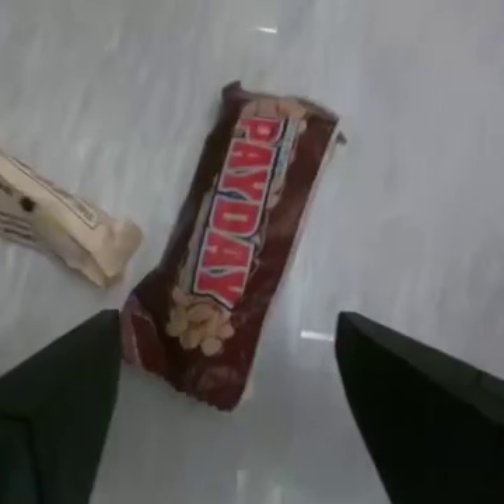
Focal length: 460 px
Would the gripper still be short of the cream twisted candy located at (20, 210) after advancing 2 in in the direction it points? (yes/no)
no

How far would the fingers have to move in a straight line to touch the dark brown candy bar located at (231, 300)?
about 0.4 in

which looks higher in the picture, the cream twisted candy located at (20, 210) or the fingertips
the cream twisted candy located at (20, 210)

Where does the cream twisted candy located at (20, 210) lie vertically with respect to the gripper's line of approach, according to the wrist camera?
up by 0.9 in

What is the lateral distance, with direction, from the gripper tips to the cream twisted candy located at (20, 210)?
left by 2.2 in

